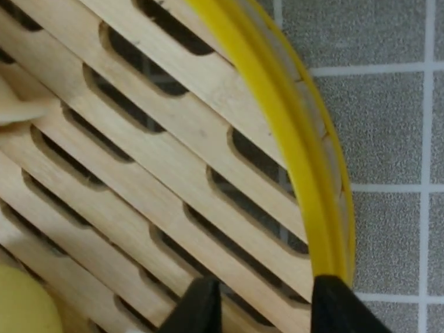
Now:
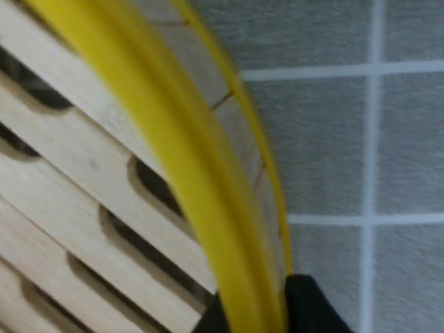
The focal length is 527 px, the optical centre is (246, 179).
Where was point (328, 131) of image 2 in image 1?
[390, 116]
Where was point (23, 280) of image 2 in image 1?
[151, 225]
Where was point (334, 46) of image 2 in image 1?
[396, 50]
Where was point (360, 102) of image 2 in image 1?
[416, 93]
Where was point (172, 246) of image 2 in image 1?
[270, 194]
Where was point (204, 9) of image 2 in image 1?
[296, 24]
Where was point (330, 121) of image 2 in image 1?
[392, 109]
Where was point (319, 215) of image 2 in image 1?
[382, 185]
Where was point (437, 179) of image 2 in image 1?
out of view
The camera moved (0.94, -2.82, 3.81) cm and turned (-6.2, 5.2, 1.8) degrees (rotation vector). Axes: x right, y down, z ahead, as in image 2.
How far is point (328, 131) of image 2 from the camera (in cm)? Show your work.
Match in image 1: (390, 116)
Lens distortion: small
With the camera's turn undone = (390, 116) rotated by (6.2, -5.2, -1.8) degrees = (339, 55)
Disparity in y = 55 - 131 = -76 px
Pixels from centre = 55 - 179 = -124 px
Depth = (focal length * move down - pixels from centre * move ahead) / disparity = (527 * (-2.82) - (-124) * 3.81) / (-76) = (-1486.14 - (-472.44)) / (-76) = -1013.7 / (-76) = 13.3 cm
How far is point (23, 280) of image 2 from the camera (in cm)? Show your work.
Match in image 1: (151, 225)
Lens distortion: small
With the camera's turn undone = (151, 225) rotated by (6.2, -5.2, -1.8) degrees = (102, 172)
Disparity in y = 172 - 280 = -108 px
Pixels from centre = 172 - 179 = -7 px
Depth = (focal length * move down - pixels from centre * move ahead) / disparity = (527 * (-2.82) - (-7) * 3.81) / (-108) = (-1486.14 - (-26.67)) / (-108) = -1459.47 / (-108) = 13.5 cm
